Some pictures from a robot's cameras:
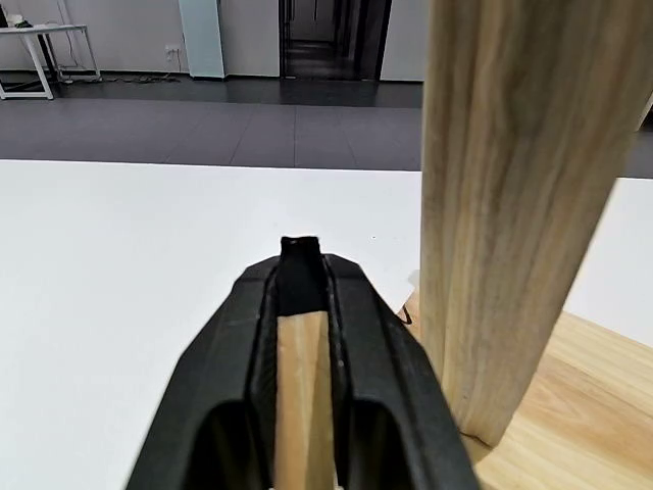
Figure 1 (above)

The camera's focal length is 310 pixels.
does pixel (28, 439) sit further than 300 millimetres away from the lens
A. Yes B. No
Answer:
B
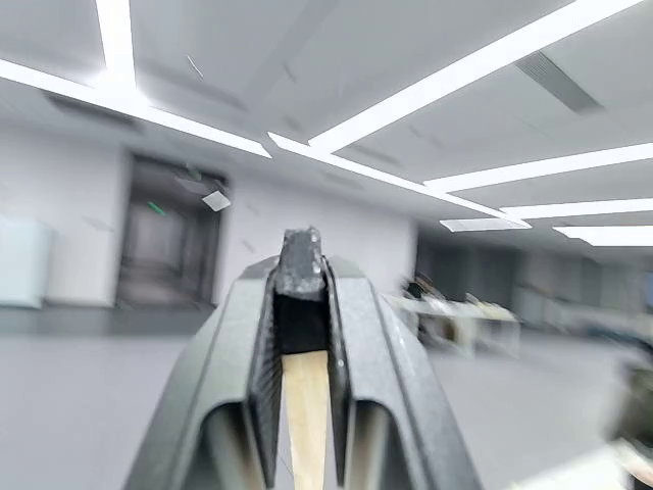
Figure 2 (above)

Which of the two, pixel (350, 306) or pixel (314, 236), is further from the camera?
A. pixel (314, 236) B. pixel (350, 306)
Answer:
A
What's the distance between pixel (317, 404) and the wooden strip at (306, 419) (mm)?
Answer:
6 millimetres
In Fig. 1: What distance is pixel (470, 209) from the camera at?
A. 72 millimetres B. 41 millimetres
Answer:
A
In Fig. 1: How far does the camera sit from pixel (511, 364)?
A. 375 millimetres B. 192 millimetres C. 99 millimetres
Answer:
C
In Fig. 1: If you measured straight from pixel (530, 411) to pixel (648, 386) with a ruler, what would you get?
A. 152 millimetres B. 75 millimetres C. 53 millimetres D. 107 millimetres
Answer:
B
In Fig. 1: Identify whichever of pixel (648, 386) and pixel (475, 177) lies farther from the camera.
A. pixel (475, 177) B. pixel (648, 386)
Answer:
B
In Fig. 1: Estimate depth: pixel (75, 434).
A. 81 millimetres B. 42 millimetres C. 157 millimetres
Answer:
C
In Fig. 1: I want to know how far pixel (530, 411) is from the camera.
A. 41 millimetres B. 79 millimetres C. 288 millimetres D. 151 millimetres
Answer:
D
